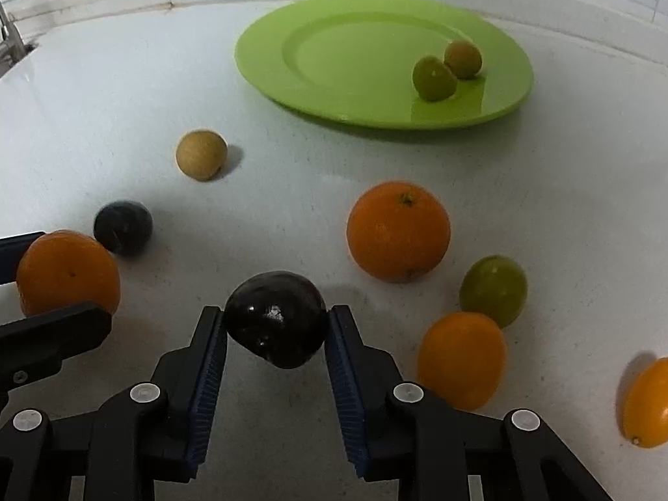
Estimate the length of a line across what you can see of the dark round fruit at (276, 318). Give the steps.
Real size ≈ 2.5 cm
Opposite edges: (254, 353), (303, 277)
Size in the image = √((303 − 254)² + (353 − 277)²) = 90 px
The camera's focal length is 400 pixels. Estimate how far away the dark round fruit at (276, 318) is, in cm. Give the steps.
Distance from the camera = focal length × real size / size in the image = 400 × 2.5 / 90 = 11.1 cm
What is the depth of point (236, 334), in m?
0.110
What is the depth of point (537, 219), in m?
0.167
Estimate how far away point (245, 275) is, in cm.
16.6
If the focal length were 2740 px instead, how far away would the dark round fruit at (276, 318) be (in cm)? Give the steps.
Distance from the camera = focal length × real size / size in the image = 2740 × 2.5 / 90 = 76.1 cm
